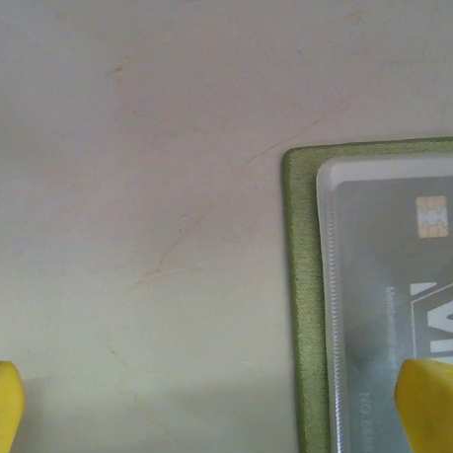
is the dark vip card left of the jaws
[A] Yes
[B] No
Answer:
B
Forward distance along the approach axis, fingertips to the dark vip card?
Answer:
2.6cm
